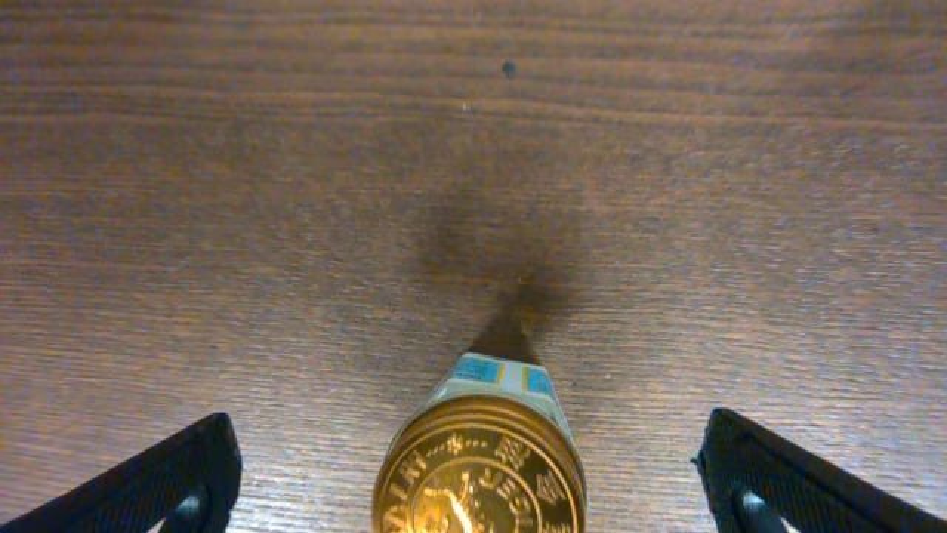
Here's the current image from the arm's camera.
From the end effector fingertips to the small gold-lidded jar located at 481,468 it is one centimetre.
